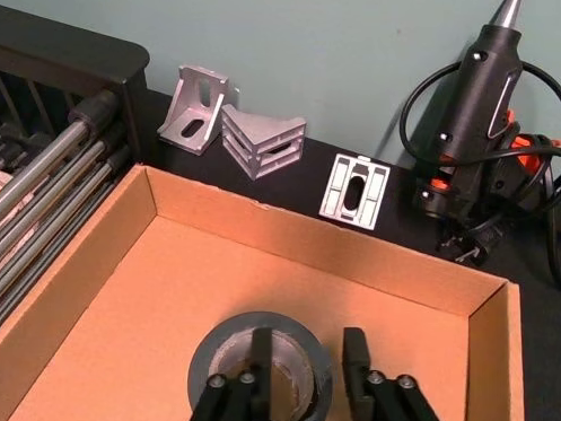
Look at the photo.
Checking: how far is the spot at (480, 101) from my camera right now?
21.6 cm
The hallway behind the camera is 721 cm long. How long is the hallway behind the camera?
The hallway behind the camera is 721 cm long.
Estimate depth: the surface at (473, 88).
21.6 cm
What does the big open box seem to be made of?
It seems to be made of cardboard.
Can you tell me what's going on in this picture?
A gripper with black fingers reaches over a roll of tape in an open box, with metal brackets, a black tool with a cable and some metal rods around it on a dark surface.
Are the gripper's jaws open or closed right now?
They are open.
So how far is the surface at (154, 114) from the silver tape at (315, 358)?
22.2 cm
